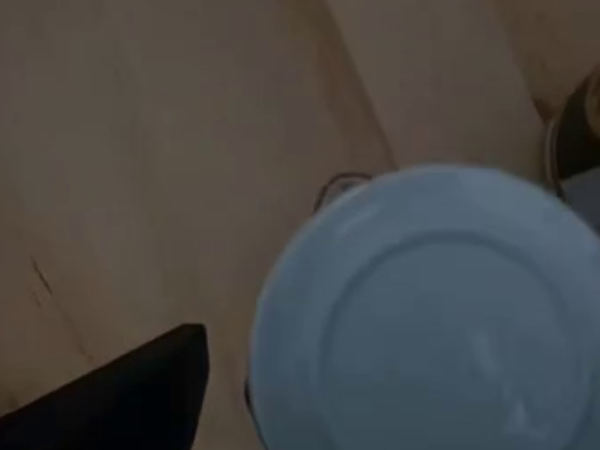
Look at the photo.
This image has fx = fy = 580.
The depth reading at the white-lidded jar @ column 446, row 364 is 6.0 centimetres.
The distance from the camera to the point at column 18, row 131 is 17.4 centimetres.
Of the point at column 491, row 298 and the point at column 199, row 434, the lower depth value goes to the point at column 491, row 298.
